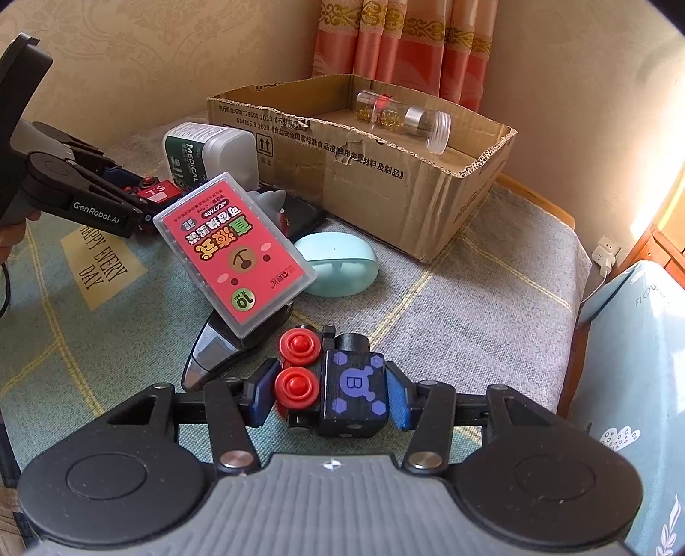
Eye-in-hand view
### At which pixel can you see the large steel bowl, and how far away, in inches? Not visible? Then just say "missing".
missing

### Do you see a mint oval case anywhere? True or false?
True.

